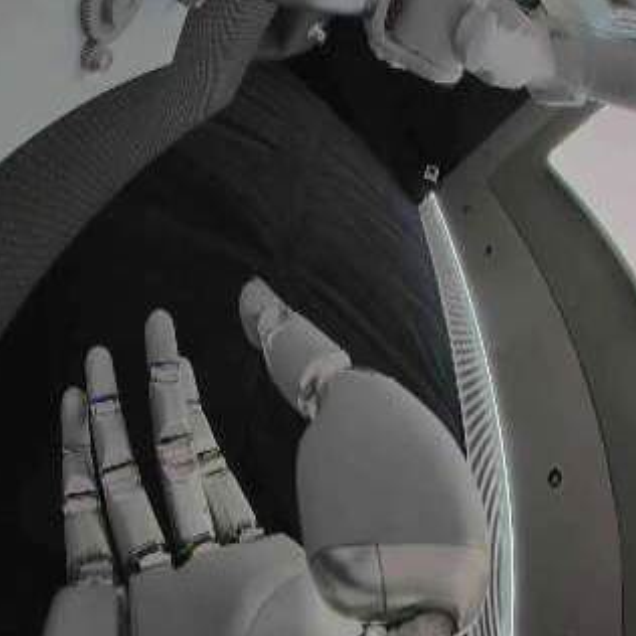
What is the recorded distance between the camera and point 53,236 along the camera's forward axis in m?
0.21

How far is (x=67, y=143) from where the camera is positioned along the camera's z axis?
0.17m

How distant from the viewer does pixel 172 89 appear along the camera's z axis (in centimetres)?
32.7

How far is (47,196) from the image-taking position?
0.17m

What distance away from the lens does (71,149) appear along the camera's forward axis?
0.18 metres

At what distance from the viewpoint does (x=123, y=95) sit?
22.0cm

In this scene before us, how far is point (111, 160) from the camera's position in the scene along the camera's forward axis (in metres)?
0.27

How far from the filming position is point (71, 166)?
189 mm

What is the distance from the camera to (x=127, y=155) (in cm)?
30.7
